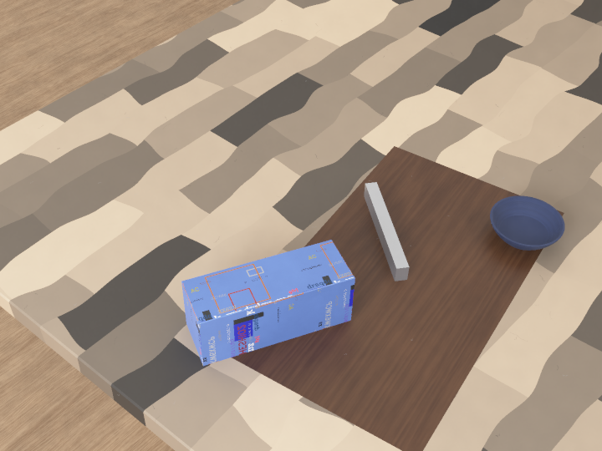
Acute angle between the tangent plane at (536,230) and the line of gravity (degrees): 90°
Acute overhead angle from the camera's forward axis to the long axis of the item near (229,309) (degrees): 67°
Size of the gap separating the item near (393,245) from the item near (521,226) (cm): 11.6 cm
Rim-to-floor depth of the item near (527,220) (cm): 1.9 cm
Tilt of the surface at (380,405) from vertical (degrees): 90°
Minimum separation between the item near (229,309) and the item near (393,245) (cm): 7.1 cm
